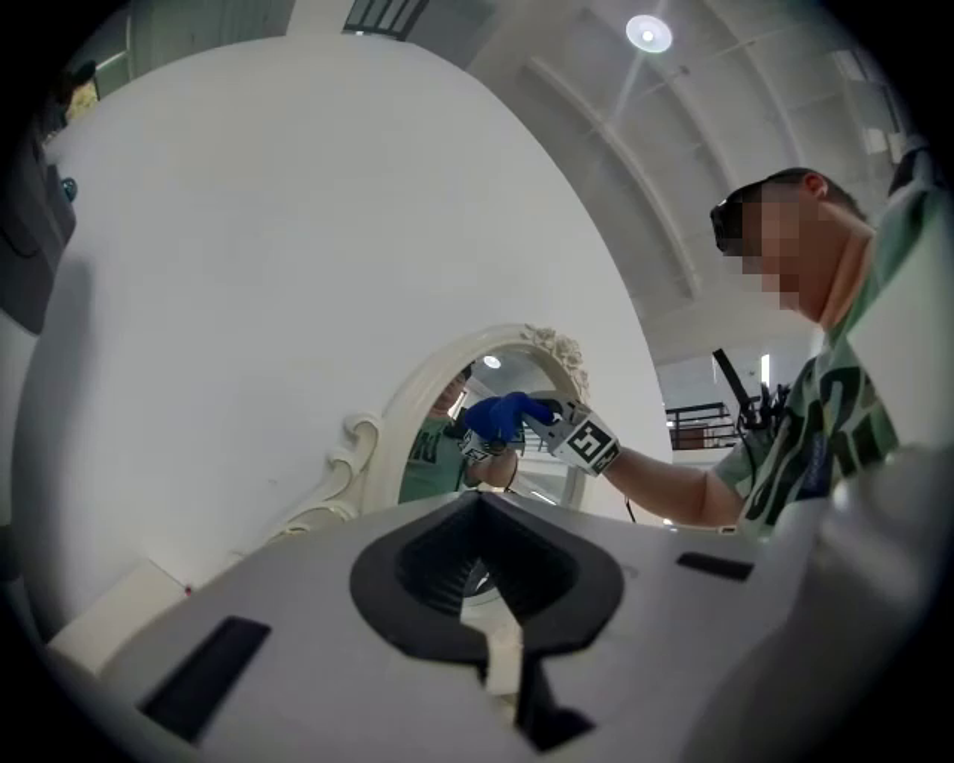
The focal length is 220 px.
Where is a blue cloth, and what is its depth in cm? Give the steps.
Position in the image: (495, 418)
Edges: (475, 430), (537, 402)
Apparent size = √((537 - 475)² + (430 - 402)²) = 68 px
Real size ≈ 12.9 cm
Distance = focal length · real size / apparent size = 220 · 12.9 / 68 = 41.7 cm
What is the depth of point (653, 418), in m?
1.160
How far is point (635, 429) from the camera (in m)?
0.922
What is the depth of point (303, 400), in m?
0.271
